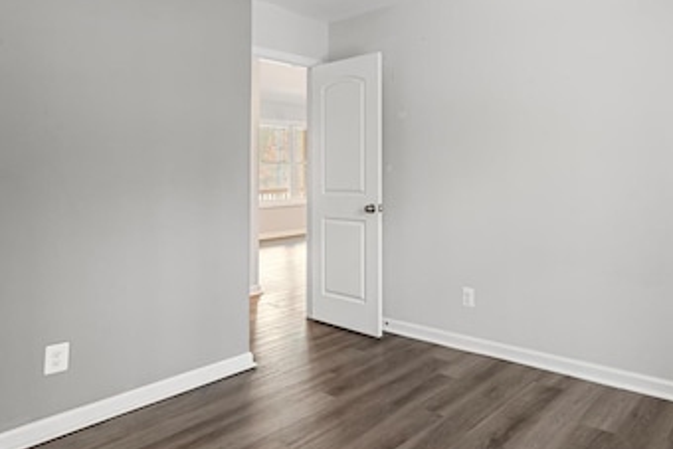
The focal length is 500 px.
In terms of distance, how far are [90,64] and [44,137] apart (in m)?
0.42

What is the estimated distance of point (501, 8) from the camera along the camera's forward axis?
3045mm

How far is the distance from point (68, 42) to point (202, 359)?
1857 millimetres

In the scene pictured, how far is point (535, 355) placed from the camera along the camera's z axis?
3088 mm

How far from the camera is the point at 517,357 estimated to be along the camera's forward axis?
10.4ft

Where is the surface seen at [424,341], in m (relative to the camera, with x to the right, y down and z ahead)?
(0.68, 0.84, 3.72)

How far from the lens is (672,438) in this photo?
2.18m

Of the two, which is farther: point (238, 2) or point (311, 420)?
point (238, 2)

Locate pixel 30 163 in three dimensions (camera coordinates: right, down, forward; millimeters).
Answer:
(-1360, -305, 2610)

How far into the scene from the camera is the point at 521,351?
3.16 meters

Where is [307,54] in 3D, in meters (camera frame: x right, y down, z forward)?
(-0.20, -1.41, 4.13)

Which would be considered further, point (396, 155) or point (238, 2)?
point (396, 155)

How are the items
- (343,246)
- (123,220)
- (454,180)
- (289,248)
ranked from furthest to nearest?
(289,248) → (343,246) → (454,180) → (123,220)

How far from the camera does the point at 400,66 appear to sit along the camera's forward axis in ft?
12.2

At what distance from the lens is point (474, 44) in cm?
323

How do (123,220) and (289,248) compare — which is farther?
(289,248)

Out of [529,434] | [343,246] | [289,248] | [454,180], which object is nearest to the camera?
[529,434]

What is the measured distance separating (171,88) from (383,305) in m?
2.15

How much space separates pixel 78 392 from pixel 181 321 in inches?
22.0

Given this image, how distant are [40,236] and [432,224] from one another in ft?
7.44

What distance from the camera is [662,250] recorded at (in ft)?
8.11

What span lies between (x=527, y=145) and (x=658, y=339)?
1.33 m

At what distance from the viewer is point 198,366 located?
3255 millimetres
